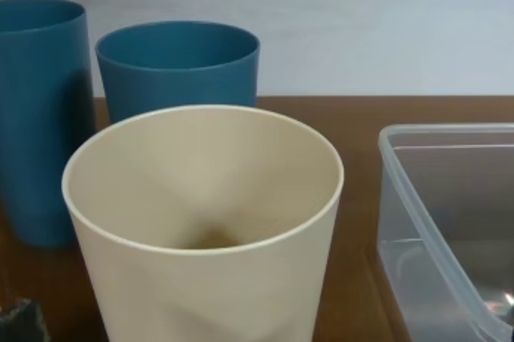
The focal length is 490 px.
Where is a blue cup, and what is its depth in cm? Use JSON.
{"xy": [14, 44], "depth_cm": 27.9}
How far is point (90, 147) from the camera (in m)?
0.167
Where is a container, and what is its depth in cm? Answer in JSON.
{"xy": [466, 172], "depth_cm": 35.8}
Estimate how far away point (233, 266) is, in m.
0.136
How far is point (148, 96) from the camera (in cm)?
24.9
